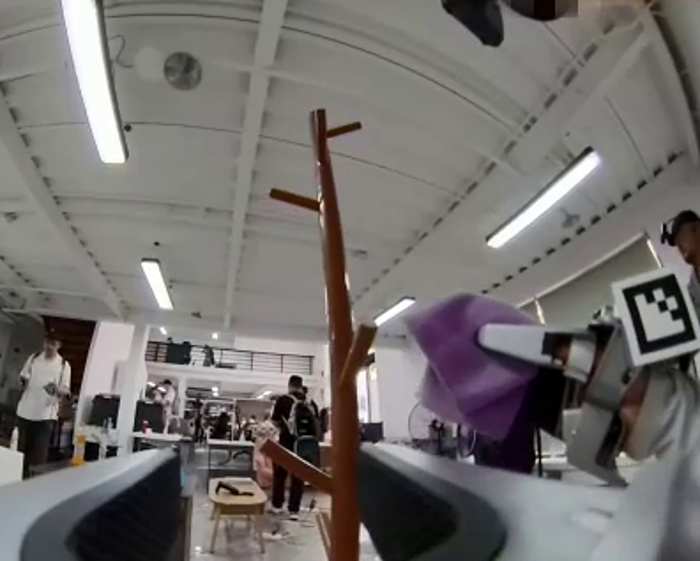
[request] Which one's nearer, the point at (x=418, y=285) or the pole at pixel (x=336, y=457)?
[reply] the pole at pixel (x=336, y=457)
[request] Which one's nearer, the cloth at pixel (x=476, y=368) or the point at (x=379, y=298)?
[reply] the cloth at pixel (x=476, y=368)
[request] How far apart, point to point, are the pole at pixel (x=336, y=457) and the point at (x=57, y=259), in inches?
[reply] approx. 158.6 inches
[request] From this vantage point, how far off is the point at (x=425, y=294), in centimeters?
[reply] approx. 403.9 centimeters
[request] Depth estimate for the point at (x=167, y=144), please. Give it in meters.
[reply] approx. 1.511 meters
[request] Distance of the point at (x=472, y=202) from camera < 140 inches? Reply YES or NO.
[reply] YES
